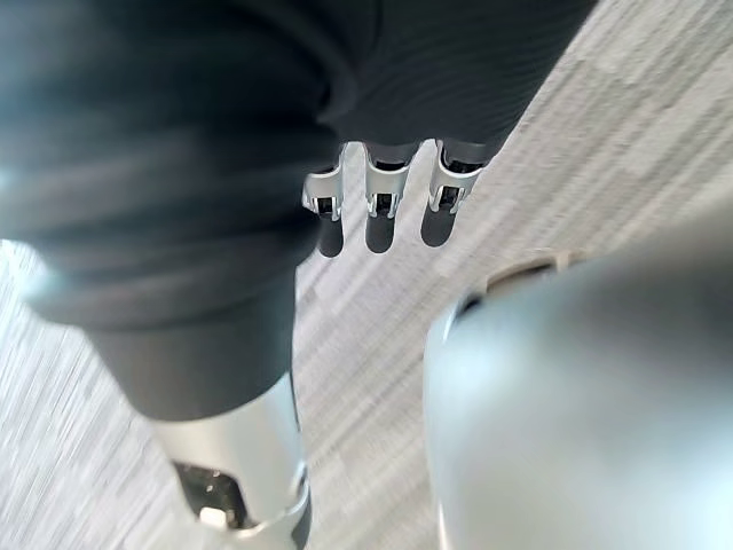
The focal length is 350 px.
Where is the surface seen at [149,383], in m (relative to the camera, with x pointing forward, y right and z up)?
(0.054, -0.032, -0.015)

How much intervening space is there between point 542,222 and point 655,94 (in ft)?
0.73

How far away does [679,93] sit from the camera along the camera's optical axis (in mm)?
466

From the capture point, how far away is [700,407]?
4.06 inches

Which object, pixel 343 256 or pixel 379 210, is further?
pixel 343 256

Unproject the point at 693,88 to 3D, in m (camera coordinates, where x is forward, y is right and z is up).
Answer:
(0.458, 0.455, 0.271)

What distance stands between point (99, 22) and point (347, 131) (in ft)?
0.14

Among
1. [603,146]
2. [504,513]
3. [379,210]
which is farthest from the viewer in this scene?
[603,146]

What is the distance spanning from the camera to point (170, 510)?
3.264 ft

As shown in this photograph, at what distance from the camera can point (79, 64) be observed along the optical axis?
3.8cm

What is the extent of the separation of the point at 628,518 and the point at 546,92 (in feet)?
2.05

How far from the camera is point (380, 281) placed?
685 millimetres

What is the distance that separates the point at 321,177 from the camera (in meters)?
0.13

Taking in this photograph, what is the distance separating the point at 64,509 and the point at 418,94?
75.60 inches

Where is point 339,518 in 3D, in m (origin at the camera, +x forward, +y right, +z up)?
(0.723, -0.038, -0.479)

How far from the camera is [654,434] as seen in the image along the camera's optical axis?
10.4cm

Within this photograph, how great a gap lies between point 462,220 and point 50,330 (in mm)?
1683

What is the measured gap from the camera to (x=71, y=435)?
130.3 centimetres

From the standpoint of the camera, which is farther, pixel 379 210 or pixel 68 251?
pixel 379 210

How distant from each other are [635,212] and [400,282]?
0.37 metres

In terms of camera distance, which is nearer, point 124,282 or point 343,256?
point 124,282

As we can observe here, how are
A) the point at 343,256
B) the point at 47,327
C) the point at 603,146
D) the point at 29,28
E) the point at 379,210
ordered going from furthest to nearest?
the point at 47,327, the point at 343,256, the point at 603,146, the point at 379,210, the point at 29,28

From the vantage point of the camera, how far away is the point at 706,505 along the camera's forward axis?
9.2 cm
